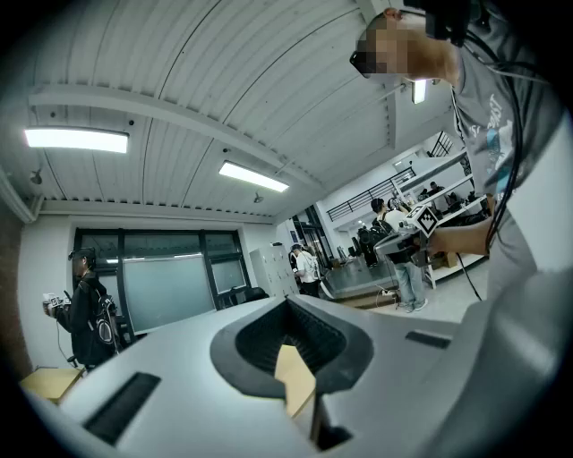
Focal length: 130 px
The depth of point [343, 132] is 191.4 cm.
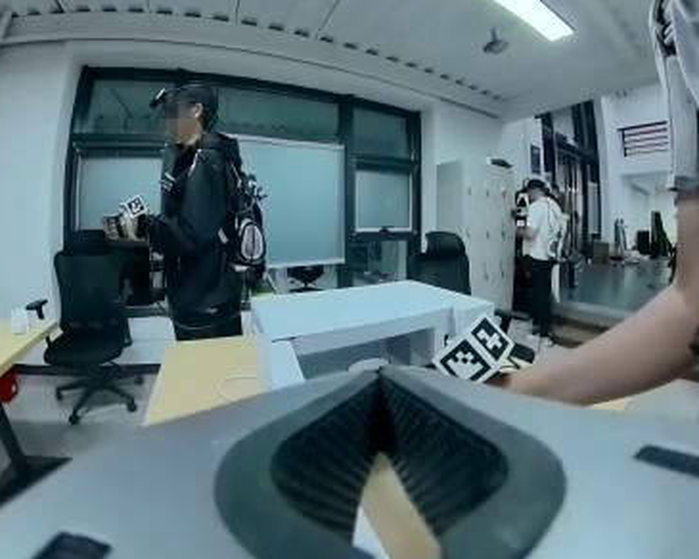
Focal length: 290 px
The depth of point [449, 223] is 291.7 cm.
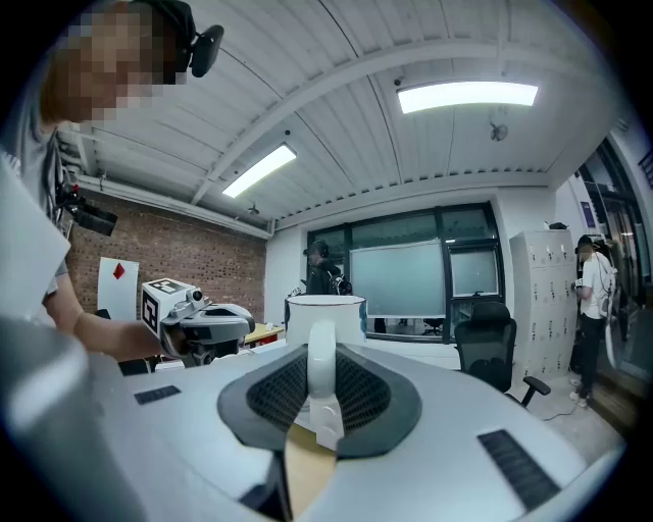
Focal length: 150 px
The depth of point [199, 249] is 239.8 cm.
